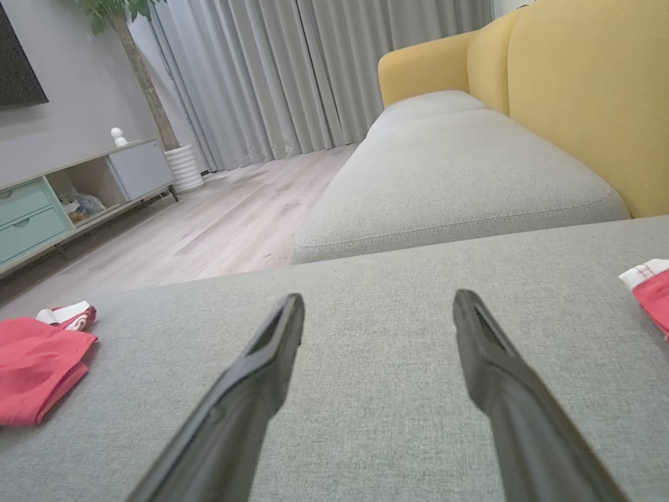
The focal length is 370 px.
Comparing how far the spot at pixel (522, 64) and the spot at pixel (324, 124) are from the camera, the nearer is the spot at pixel (522, 64).
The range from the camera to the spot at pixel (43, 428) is 28.9 cm.
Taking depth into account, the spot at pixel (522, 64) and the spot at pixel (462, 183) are 79.0 cm apart.
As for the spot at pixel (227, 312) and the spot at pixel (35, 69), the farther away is the spot at pixel (35, 69).
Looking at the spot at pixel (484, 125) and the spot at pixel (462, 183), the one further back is the spot at pixel (484, 125).
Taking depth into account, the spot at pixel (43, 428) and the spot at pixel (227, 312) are 16.4 cm apart.
